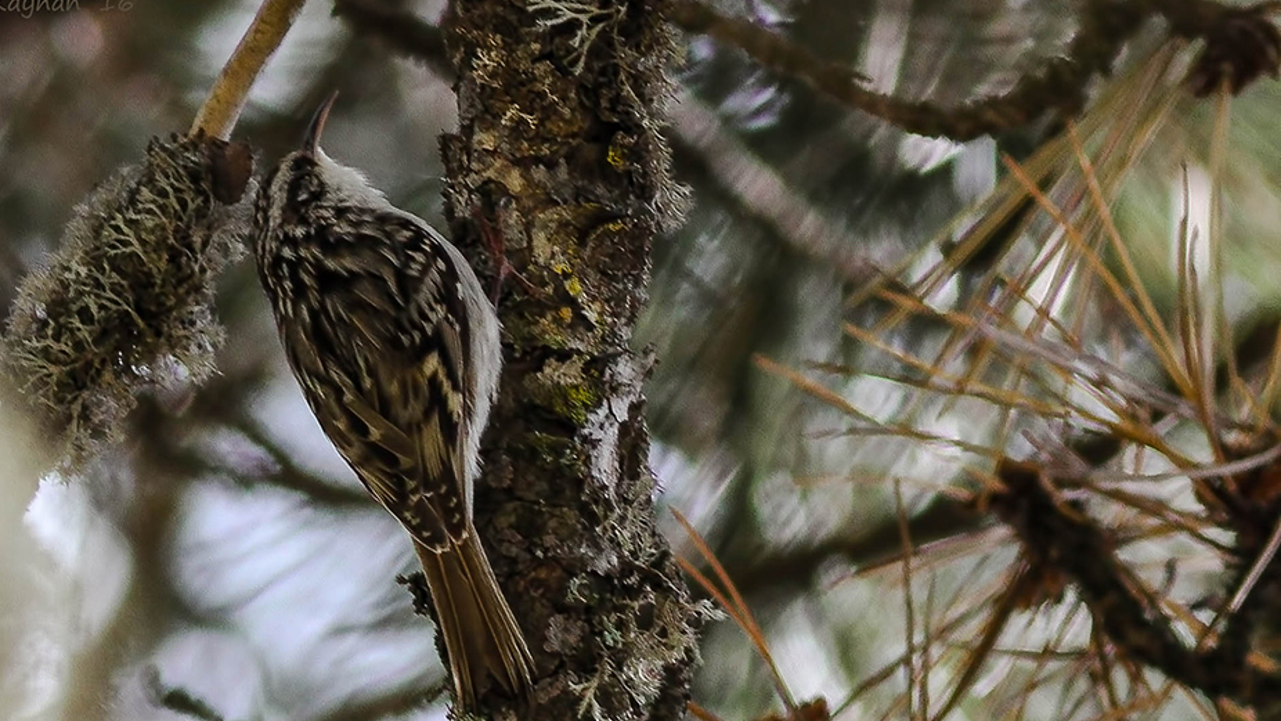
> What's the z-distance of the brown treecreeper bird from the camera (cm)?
40.5cm
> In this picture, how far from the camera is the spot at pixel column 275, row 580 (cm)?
46.0cm
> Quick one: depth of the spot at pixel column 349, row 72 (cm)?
44.4cm
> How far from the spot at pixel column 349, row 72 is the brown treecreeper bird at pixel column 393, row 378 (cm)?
8.1cm
